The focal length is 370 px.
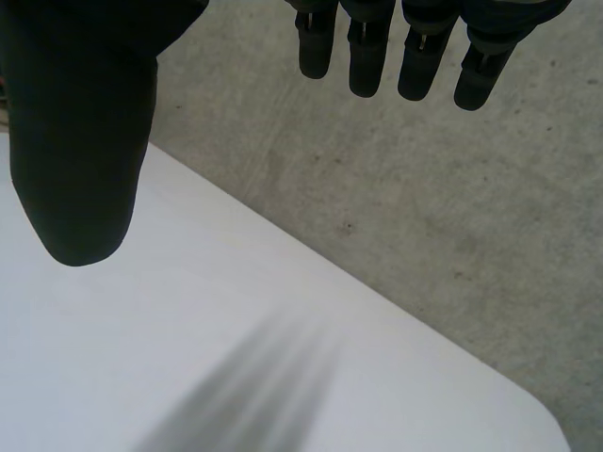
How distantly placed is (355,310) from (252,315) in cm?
20.2

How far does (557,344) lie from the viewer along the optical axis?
23.24 inches

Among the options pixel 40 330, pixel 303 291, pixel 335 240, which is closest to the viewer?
pixel 40 330

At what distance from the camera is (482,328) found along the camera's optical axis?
2.053 ft

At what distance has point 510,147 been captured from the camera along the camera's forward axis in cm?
56.6

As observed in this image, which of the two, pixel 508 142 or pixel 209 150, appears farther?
pixel 209 150

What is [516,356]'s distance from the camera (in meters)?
0.615

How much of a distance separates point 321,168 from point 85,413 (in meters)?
0.520

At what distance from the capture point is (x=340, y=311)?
542 millimetres

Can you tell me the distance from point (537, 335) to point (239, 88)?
674mm

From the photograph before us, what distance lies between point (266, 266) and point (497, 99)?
432mm

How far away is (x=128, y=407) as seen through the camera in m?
0.265

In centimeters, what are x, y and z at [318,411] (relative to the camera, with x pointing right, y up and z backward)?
(1.9, -17.7, -34.8)

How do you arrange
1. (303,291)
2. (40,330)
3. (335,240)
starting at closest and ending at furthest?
1. (40,330)
2. (303,291)
3. (335,240)

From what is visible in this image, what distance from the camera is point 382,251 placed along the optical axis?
66.3cm

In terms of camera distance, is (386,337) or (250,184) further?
(250,184)

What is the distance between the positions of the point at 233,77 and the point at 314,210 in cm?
29.6

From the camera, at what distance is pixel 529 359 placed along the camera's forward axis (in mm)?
608

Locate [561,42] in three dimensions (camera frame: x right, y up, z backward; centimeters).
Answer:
(37.3, 25.6, -52.2)

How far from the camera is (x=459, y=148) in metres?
0.591

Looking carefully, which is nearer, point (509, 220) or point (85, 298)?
point (85, 298)

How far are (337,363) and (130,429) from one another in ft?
0.788

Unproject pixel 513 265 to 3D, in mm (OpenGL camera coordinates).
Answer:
(347, -68, -593)
